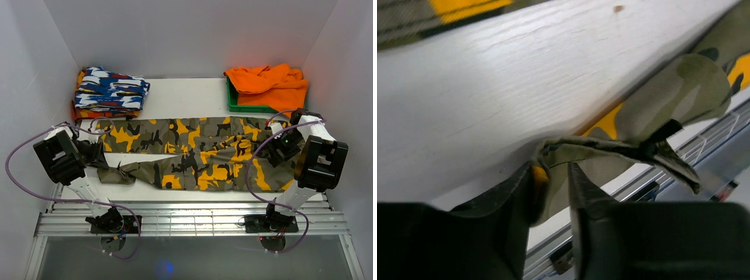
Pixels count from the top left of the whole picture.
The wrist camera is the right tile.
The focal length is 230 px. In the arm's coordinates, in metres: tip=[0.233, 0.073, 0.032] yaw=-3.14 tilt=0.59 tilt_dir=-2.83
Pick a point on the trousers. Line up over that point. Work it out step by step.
Trousers: at (679, 88)
Spot straight below the gripper: (550, 168)
Gap right in the image ≈ 0.102 m
Gap up in the image ≈ 0.033 m
Image right, in the arm's axes = (cos(yaw), sin(yaw)) = (cos(-3.14), sin(-3.14)) = (-1.000, -0.002)
Image up, in the arm's axes = (-sin(yaw), cos(yaw)) = (0.002, -1.000)
Move = gap right × image right + gap up × image up = 0.102 × (-1.000, -0.002) + 0.033 × (0.002, -1.000) = (-0.102, -0.033) m
Goal = tip + move = (0.233, 0.073) + (-0.102, -0.033) = (0.131, 0.040) m
Distance to move = √((-0.102)² + (-0.033)²) = 0.107 m
Lined up already (within 0.02 m)? 0.107 ≥ 0.02, so no
